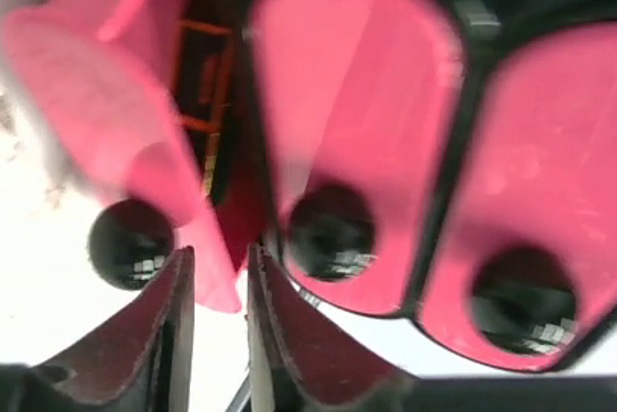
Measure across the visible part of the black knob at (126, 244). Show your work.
Actual span ≈ 2.8 cm
Endpoints: (100, 277), (155, 208)
Span in pixels = sqrt((155 - 100)^2 + (277 - 208)^2) = 88 px
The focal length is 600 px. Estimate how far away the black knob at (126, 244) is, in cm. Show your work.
Distance = focal length * actual span / span in pixels = 600 * 2.8 / 88 = 19.1 cm
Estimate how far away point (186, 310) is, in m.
0.11
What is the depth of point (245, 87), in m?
0.17
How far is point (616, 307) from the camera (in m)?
0.17
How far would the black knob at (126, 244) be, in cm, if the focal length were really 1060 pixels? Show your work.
Distance = focal length * actual span / span in pixels = 1060 * 2.8 / 88 = 33.7 cm
